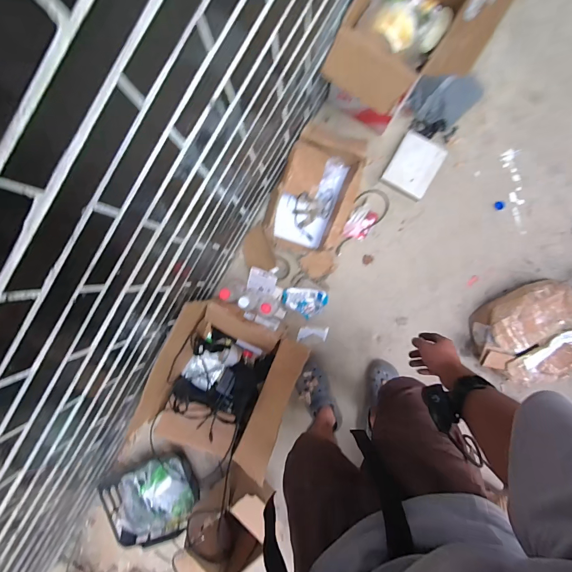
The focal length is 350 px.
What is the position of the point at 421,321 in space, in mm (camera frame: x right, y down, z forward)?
(473, 122, 1229)

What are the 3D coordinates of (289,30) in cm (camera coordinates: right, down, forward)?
(0.7, -45.4, 62.7)

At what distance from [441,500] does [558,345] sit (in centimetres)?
91.8

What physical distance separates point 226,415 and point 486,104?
1317mm

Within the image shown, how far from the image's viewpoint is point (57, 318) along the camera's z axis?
462 millimetres

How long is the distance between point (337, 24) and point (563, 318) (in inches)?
43.44

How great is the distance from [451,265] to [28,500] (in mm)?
1304

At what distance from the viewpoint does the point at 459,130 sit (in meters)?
1.20

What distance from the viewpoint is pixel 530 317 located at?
112.6 centimetres

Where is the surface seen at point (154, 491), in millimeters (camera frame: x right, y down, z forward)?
(-440, 683, 1175)

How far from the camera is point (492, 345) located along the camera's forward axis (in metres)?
1.12

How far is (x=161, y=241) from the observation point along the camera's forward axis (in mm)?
632

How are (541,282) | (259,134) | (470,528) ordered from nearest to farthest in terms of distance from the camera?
1. (470,528)
2. (259,134)
3. (541,282)

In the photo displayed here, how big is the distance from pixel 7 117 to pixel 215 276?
0.88 metres

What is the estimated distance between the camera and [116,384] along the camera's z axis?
0.80m

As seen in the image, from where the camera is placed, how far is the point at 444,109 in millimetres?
1158

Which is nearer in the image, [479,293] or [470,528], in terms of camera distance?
[470,528]

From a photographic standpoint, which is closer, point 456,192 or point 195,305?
point 195,305

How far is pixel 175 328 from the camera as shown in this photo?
0.97 meters

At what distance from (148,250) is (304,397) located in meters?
0.81

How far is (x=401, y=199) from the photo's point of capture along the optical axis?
1212 millimetres

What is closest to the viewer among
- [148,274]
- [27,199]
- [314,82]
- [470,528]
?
[27,199]

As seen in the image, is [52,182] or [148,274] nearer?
[52,182]
